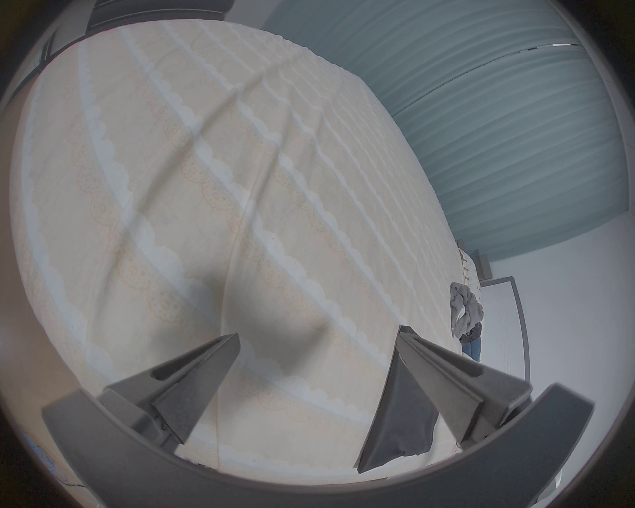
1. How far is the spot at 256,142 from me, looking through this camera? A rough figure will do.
15 cm
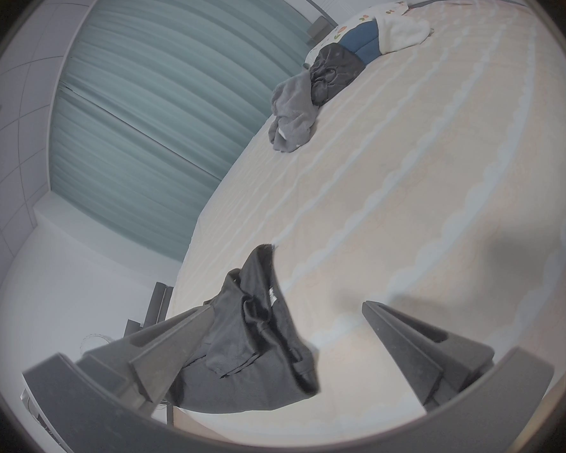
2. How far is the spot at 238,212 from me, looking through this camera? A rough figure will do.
48 cm
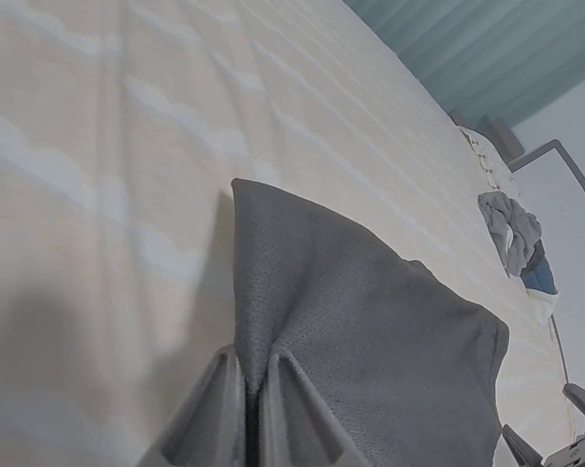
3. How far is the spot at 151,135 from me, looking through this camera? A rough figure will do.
13 cm
